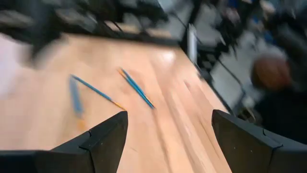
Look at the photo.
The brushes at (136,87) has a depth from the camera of 43 cm.
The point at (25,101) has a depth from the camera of 31 cm.
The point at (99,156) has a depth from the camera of 7 cm.
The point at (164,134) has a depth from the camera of 33 cm.
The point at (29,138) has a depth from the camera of 26 cm.
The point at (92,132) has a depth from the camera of 7 cm.
